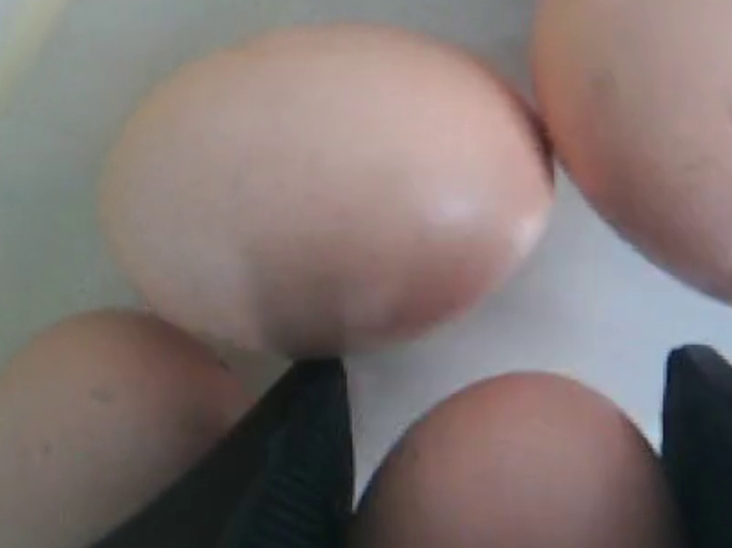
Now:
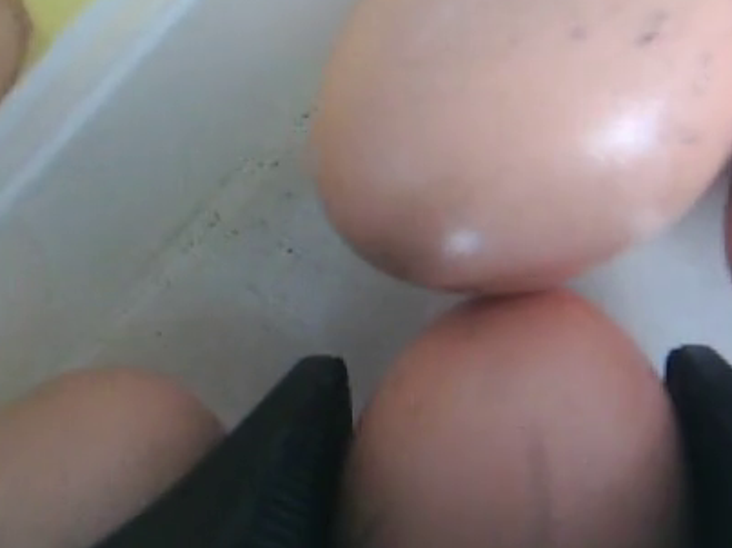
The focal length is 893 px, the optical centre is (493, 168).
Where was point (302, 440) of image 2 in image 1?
on the gripper
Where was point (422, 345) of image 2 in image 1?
out of view
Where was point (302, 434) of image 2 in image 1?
on the gripper
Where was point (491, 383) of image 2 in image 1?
out of view
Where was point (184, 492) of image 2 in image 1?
on the gripper
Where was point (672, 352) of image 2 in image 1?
on the gripper
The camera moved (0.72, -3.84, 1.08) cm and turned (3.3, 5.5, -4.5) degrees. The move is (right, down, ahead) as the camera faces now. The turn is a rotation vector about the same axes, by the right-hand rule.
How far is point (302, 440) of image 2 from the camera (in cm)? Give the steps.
Match in image 1: it moves with the camera, so can't triangulate
Depth ≈ 9.6 cm
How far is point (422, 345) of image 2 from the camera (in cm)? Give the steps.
Match in image 1: out of view, so can't triangulate
Depth ≈ 10.3 cm
